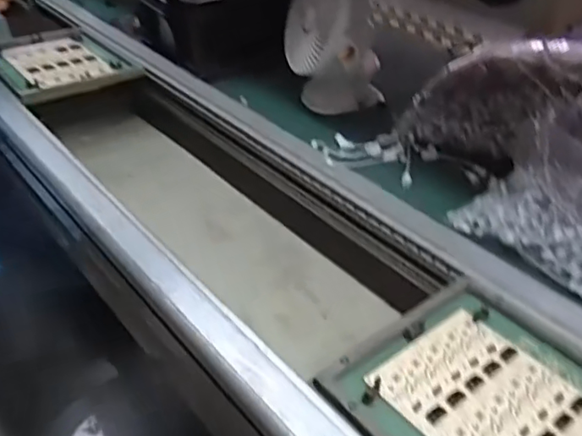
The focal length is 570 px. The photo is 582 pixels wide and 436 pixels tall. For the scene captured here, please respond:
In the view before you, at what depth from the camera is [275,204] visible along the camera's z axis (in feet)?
2.593

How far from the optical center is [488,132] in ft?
2.319

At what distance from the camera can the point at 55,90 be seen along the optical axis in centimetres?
88.3

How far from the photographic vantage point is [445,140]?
73.6 cm

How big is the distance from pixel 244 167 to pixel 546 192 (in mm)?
412

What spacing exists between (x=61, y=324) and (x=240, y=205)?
74.0cm

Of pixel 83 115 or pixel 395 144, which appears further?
pixel 83 115

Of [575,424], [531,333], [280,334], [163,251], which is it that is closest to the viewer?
[575,424]

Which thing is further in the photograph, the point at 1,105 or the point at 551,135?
the point at 1,105

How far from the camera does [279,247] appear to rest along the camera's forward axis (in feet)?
2.463

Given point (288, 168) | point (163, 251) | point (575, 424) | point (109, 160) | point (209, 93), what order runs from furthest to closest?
point (109, 160) → point (209, 93) → point (288, 168) → point (163, 251) → point (575, 424)

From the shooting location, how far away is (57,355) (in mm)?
1344

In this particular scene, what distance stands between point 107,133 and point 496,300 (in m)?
0.718

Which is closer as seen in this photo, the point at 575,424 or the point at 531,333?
the point at 575,424

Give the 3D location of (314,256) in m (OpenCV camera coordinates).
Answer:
(0.030, 0.049, 0.734)

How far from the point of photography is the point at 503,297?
547 millimetres

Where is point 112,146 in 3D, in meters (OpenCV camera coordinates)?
(-0.302, -0.121, 0.979)

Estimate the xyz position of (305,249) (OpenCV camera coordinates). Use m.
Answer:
(0.020, 0.041, 0.744)

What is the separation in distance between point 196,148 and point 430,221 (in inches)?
17.22

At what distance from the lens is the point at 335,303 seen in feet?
2.208

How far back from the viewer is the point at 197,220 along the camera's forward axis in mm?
829

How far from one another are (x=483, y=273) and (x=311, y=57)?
0.384 m

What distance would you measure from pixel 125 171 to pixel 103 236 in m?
0.377
